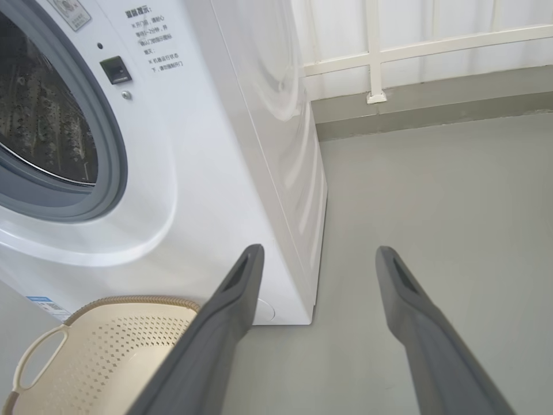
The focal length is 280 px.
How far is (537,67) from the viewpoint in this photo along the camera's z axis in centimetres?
90.2

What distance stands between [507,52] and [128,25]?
4.036 feet

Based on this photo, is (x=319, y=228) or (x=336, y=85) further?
(x=336, y=85)

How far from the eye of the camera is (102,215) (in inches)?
16.48

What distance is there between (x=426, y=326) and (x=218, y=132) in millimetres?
245

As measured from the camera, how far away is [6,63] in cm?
47.9

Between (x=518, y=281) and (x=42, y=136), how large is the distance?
2.707 feet

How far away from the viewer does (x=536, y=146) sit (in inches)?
26.89

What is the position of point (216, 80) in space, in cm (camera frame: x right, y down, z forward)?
(-5.1, -10.9, 25.2)

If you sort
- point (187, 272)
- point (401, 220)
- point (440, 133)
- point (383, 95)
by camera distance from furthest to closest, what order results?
point (383, 95)
point (440, 133)
point (401, 220)
point (187, 272)

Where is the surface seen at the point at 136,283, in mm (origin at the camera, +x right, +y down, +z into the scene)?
(-223, 122, 485)

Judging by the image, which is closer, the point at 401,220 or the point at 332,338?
the point at 332,338

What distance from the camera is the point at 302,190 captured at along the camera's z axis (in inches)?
19.67

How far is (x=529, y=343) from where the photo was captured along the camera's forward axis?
364mm

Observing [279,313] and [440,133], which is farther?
[440,133]

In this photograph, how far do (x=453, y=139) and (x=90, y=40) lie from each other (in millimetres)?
903

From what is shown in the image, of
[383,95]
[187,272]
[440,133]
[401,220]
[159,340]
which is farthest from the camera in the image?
[383,95]

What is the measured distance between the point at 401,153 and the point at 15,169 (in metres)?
0.869

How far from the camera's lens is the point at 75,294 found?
551 millimetres

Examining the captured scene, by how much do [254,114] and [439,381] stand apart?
0.301 meters

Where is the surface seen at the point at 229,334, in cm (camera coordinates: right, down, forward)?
(-1.2, 3.3, 7.5)

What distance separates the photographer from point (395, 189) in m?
0.717

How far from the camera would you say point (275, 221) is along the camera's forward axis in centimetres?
35.7
